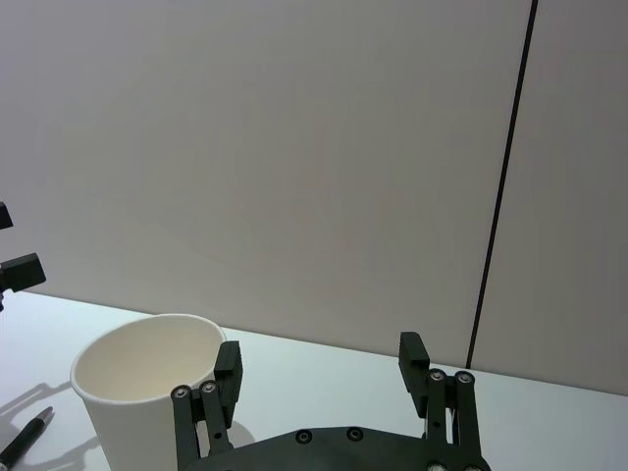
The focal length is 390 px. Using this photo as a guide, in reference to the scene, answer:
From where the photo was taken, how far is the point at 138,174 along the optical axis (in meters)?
0.419

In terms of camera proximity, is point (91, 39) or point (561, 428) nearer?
point (561, 428)

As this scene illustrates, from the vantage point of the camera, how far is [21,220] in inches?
19.15

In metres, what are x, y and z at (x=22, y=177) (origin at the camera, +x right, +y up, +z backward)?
(-0.347, 0.071, -0.460)

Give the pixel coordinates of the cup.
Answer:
(148,384)

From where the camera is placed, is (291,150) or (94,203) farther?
(94,203)

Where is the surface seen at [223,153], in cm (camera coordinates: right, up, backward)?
(-8.8, 8.2, -38.4)

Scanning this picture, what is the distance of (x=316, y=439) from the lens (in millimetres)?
98

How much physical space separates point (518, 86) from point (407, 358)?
9.87 inches

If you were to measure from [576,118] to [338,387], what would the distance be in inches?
12.09

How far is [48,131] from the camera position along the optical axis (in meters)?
0.427

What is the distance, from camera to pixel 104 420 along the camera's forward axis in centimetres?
20.0

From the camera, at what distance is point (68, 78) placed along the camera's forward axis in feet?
1.304

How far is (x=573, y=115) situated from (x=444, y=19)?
123mm

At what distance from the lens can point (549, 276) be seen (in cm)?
34.2

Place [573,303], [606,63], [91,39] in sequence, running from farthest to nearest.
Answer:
[91,39], [573,303], [606,63]

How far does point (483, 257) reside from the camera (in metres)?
0.353

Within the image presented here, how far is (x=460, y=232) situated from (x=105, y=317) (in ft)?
1.382
